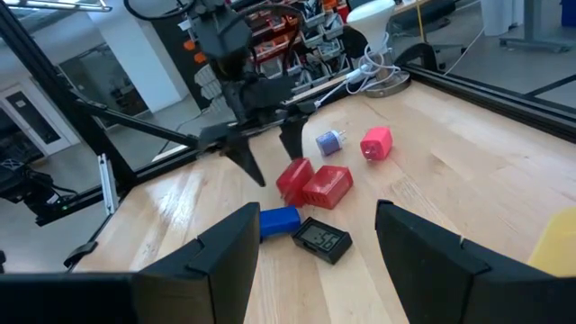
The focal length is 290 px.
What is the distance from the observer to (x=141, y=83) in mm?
4802

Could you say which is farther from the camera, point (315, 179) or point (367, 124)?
point (367, 124)

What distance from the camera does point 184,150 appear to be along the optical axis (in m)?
0.750

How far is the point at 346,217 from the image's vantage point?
34.8 cm

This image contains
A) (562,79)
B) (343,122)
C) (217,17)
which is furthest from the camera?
(562,79)

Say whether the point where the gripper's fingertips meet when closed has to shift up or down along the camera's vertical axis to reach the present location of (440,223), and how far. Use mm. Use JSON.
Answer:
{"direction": "down", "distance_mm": 40}

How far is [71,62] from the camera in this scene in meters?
4.478

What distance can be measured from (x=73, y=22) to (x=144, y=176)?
16.634ft

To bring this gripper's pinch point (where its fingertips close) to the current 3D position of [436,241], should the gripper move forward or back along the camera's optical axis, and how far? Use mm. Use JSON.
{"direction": "back", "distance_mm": 38}

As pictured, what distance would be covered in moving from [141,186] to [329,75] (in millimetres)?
1852

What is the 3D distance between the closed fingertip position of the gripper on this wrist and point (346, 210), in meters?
0.260

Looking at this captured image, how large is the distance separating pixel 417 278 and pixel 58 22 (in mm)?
5846

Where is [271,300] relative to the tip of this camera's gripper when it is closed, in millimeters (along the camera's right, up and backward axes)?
(-28, -117, -180)

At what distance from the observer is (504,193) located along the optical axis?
28.6 cm

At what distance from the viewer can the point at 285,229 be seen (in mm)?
351

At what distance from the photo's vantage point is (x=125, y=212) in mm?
624

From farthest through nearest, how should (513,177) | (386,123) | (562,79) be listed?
(562,79)
(386,123)
(513,177)

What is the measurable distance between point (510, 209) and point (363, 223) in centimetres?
13.9

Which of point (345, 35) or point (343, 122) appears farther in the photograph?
point (345, 35)

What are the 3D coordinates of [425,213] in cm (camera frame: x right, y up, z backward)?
(14.3, -5.2, -30.4)

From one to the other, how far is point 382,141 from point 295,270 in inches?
8.41

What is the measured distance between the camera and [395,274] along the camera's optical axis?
0.089 meters

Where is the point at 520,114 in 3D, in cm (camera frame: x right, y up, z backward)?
(29.4, 6.4, -36.5)

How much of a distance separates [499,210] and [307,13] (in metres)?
2.103

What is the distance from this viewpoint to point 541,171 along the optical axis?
0.291 m

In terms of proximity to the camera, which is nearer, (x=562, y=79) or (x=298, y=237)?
(x=298, y=237)

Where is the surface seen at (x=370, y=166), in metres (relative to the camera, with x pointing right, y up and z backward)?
(0.117, -0.002, -0.417)
